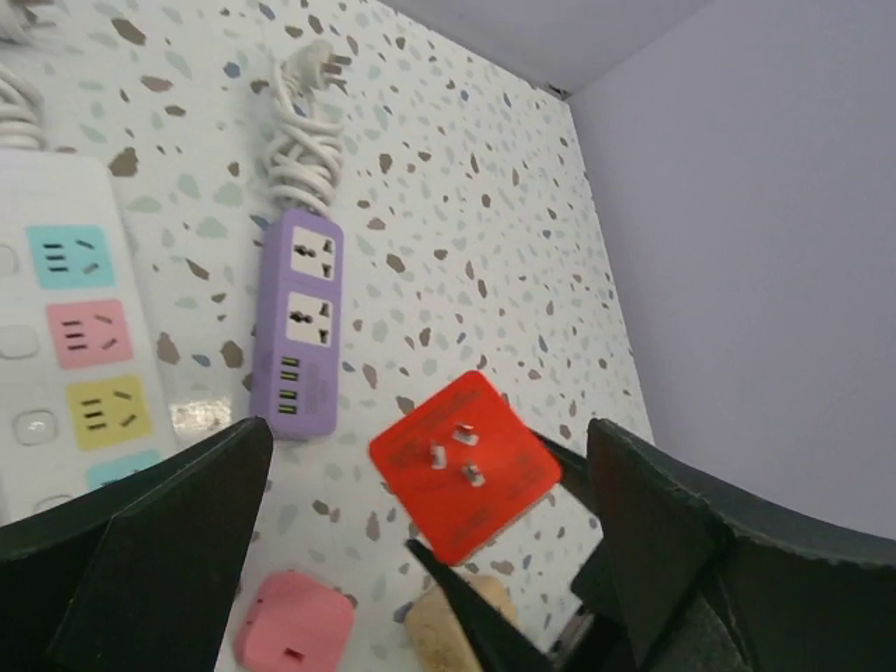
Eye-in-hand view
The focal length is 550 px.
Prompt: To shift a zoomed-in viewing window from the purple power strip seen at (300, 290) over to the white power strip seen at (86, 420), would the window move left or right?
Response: left

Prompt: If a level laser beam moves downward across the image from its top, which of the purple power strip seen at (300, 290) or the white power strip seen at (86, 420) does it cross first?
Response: the purple power strip

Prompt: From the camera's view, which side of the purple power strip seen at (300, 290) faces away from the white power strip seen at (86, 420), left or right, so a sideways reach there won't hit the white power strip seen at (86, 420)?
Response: right

